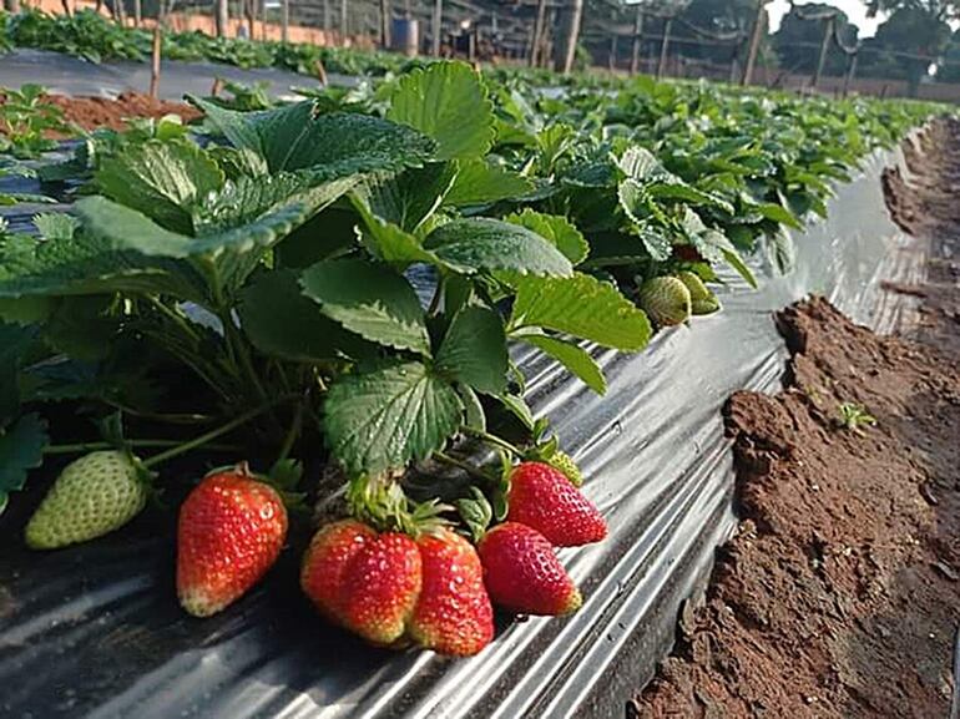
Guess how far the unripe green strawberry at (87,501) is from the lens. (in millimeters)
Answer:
414 mm.
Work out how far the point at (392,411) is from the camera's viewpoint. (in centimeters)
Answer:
41.2 cm.
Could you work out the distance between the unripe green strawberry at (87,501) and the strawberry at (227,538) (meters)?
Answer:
0.049 m.
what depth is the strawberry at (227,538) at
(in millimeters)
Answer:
402 mm.
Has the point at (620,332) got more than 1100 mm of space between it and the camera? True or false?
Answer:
False.
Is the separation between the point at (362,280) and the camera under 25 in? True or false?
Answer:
True.
